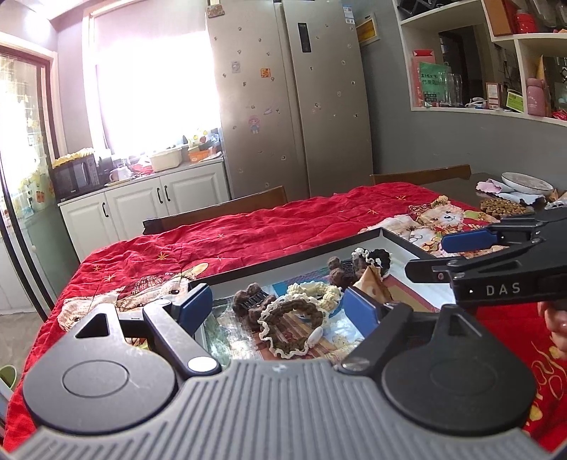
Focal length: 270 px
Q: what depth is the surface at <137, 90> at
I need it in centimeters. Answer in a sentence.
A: Relative to the camera, the surface at <137, 90> sits at a depth of 181 centimetres.
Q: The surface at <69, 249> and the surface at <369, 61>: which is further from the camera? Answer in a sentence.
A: When the surface at <69, 249> and the surface at <369, 61> are compared by camera distance, the farther is the surface at <69, 249>.
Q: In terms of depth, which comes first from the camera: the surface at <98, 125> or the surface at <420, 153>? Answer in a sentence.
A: Looking at the surface at <98, 125> and the surface at <420, 153>, what sits nearer the lens is the surface at <420, 153>.
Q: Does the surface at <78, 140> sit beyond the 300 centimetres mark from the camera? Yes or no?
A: no
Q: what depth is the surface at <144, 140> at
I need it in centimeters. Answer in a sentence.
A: From the viewpoint of this photo, the surface at <144, 140> is 196 centimetres away.
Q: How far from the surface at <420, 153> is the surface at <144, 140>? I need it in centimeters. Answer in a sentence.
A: The straight-line distance between the surface at <144, 140> and the surface at <420, 153> is 208 centimetres.
